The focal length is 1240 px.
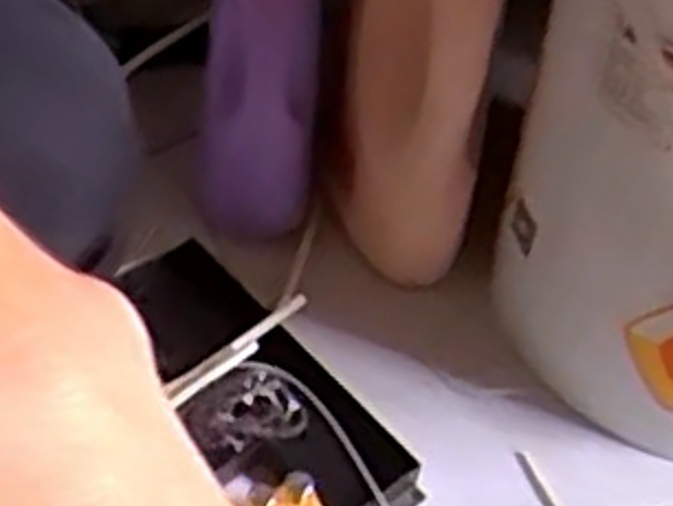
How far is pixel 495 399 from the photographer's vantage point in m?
0.81

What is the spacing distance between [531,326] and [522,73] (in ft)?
0.92

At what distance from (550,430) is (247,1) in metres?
0.33

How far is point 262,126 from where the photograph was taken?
81.7 centimetres

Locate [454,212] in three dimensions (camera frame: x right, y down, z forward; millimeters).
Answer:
(78, -28, 854)

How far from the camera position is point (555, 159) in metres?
0.74

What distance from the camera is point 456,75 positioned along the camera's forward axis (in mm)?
774

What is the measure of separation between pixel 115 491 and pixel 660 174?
0.53 metres

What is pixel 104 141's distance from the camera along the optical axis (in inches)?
14.48

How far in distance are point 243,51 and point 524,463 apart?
0.994 feet

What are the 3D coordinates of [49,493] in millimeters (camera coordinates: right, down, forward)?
(-41, 34, 175)

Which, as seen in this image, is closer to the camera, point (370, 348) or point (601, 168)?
point (601, 168)

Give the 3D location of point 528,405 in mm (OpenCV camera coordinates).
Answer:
(119, 95, 813)

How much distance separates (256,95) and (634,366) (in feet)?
0.92

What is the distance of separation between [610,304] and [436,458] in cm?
14.1

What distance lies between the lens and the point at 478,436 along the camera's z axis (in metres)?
0.80

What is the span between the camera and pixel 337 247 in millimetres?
898

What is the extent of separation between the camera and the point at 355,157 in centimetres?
87.7

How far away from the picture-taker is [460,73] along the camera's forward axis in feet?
2.53

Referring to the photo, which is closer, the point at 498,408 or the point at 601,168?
the point at 601,168
